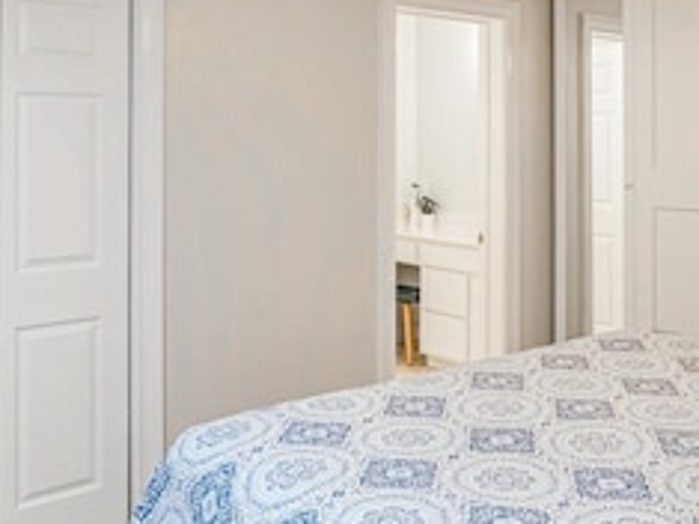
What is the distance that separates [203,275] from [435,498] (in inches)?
77.7

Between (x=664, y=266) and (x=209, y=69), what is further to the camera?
(x=664, y=266)

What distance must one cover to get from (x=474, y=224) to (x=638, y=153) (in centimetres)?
134

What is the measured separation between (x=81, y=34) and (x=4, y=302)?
971 mm

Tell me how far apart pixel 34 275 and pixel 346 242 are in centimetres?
135

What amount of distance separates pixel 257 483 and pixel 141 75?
6.20ft

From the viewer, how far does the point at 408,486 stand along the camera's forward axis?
1877 mm

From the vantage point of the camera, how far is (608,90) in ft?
19.9

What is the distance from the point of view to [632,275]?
440cm

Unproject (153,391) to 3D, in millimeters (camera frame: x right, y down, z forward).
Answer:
(-730, 460, 3523)

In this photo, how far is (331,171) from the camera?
3.94m

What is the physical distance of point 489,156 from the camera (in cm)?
471

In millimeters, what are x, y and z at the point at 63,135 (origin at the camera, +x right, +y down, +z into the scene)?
(-1018, -462, 3229)

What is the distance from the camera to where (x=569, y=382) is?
8.50 feet

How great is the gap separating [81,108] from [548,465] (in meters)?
2.13

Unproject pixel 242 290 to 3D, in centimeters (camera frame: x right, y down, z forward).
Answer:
(-43, 9, 373)

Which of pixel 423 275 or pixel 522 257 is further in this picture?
pixel 423 275

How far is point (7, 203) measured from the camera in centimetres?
315

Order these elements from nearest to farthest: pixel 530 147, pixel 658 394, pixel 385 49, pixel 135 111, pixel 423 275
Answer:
pixel 658 394
pixel 135 111
pixel 385 49
pixel 530 147
pixel 423 275

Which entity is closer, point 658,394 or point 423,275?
point 658,394

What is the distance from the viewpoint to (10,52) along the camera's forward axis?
307cm

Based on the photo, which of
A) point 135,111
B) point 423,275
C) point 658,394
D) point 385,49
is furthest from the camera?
point 423,275

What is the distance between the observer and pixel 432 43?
584cm
